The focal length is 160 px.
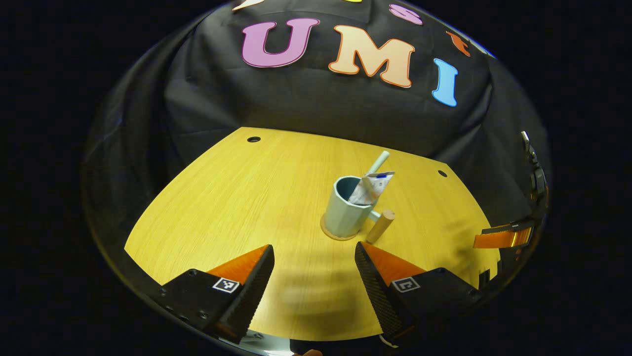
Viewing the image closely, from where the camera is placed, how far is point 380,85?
439mm

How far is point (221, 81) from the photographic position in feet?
1.42

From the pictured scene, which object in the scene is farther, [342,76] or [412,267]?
[342,76]

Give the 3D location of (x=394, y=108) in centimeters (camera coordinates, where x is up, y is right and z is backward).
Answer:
(32.3, 30.2, -49.9)

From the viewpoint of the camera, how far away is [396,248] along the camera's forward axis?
0.26 metres

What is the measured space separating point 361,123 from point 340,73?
23.9cm

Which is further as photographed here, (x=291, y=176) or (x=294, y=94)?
(x=294, y=94)

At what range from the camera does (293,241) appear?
0.854 feet

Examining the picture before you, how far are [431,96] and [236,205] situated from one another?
787 mm

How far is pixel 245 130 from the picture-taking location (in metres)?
0.65

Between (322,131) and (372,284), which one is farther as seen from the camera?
(322,131)

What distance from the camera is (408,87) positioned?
0.42 metres

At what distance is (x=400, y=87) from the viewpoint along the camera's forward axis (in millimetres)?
427

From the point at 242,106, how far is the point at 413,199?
0.73 metres

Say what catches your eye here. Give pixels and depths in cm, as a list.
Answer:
- yellow wooden tabletop (237, 198): 32.2 cm

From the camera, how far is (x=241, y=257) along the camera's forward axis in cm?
10.6

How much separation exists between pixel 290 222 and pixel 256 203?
8.9cm

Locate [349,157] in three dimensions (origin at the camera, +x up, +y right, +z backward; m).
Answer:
(0.093, 0.114, -0.526)
